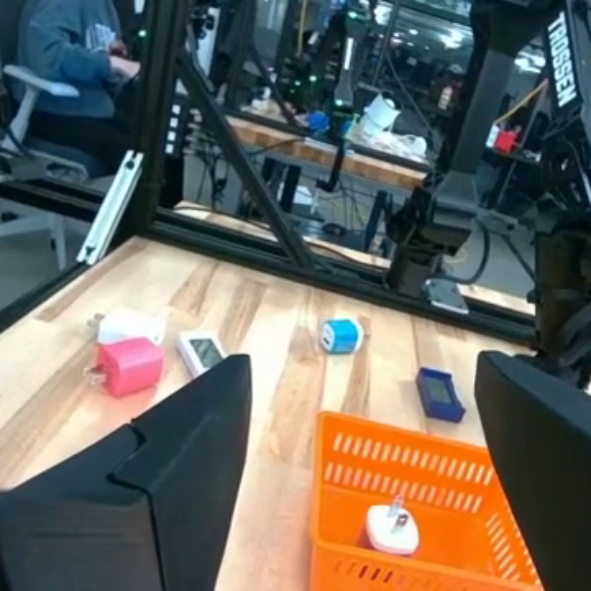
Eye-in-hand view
If the gripper closed right now aiming at the white plug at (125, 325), on which side of the gripper, from the camera's view, would the white plug be left behind, left or right? -> Left
Which way should the wrist camera pan, right or left, to bring the white plug to the middle of the image? -> Left
